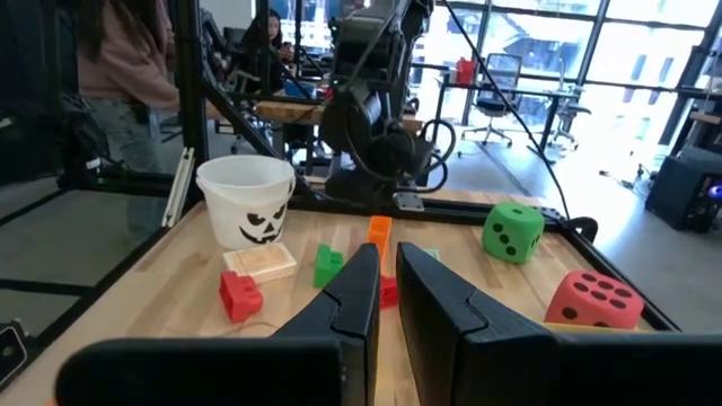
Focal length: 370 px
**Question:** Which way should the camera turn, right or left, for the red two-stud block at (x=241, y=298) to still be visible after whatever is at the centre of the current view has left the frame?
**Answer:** Left.

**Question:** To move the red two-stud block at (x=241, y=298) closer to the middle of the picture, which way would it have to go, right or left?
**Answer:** Right.

